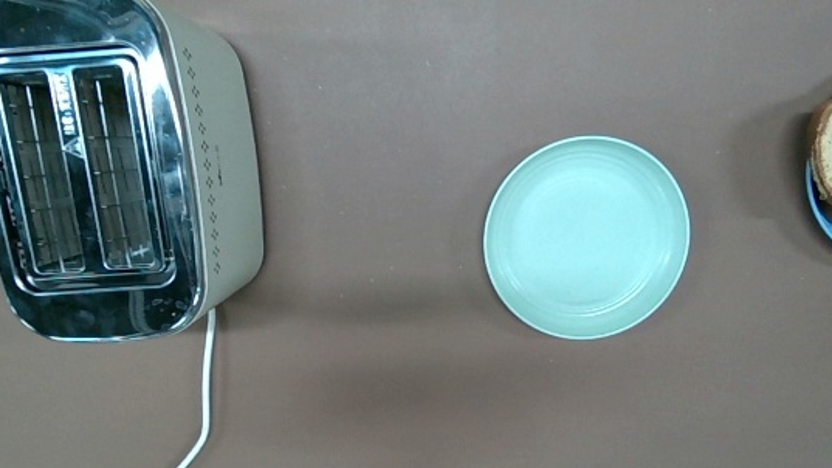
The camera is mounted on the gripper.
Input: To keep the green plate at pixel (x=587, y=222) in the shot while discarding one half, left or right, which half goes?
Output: Left.
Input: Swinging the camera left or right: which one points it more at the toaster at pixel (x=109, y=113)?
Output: Left.
